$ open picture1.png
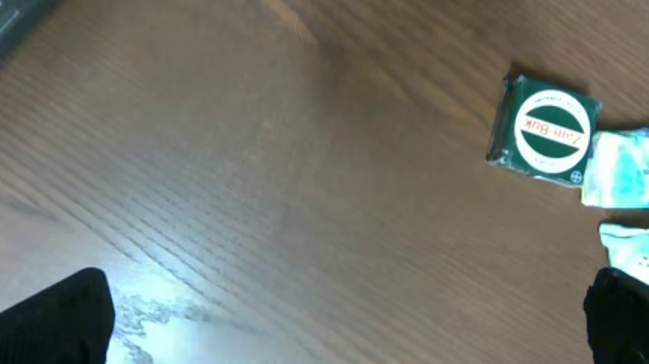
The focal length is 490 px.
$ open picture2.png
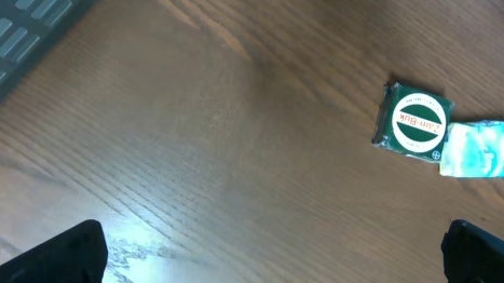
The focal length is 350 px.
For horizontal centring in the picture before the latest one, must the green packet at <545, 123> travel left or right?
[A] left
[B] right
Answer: [A] left
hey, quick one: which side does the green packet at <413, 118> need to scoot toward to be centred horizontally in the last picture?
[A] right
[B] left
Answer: [B] left
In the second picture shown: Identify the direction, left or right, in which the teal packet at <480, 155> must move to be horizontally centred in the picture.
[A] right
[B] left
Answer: [B] left
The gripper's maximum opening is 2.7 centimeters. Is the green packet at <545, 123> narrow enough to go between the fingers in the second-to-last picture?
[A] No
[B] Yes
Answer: [A] No
